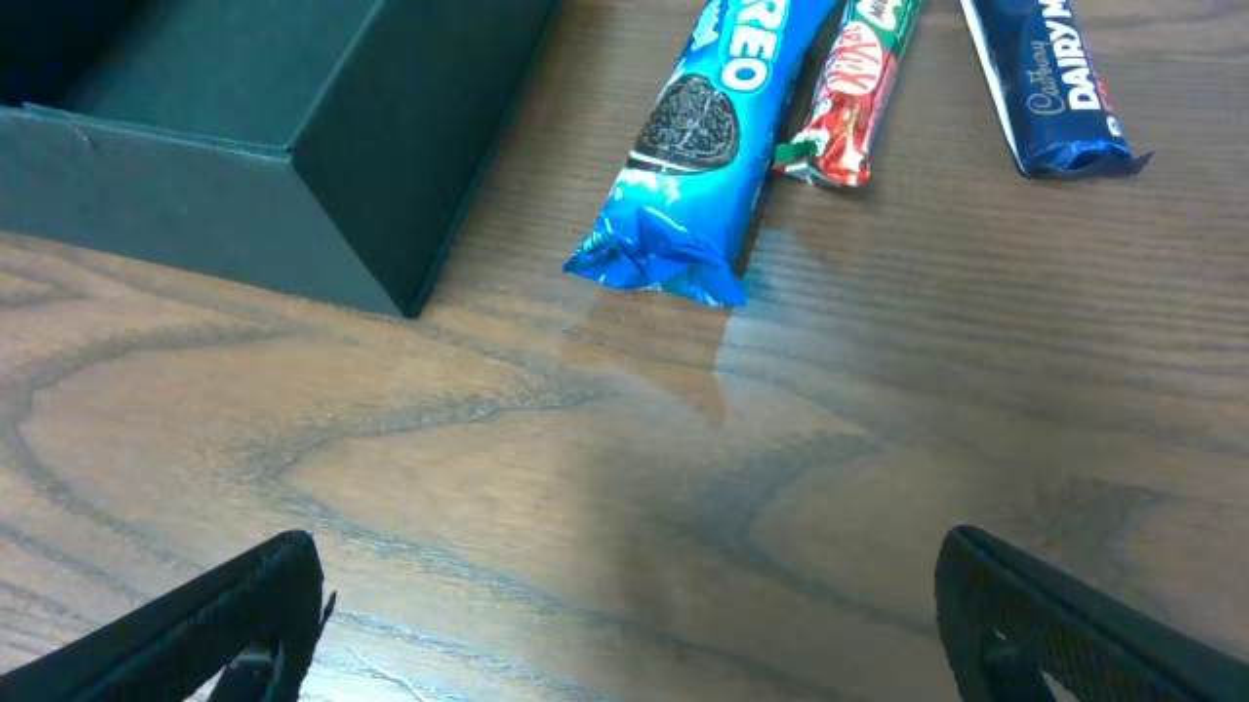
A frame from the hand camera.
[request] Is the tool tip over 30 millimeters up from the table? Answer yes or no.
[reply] Yes.
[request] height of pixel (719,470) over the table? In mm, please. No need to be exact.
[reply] 0 millimeters.
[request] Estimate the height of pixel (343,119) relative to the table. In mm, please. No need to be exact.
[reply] 65 millimeters.
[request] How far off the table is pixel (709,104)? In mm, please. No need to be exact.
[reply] 46 millimeters.
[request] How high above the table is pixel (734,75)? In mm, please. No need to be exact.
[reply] 45 millimeters.
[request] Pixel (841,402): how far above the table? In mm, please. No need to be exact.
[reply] 0 millimeters.
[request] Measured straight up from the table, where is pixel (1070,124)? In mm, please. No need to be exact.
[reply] 19 millimeters.
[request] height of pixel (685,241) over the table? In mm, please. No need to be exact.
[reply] 43 millimeters.
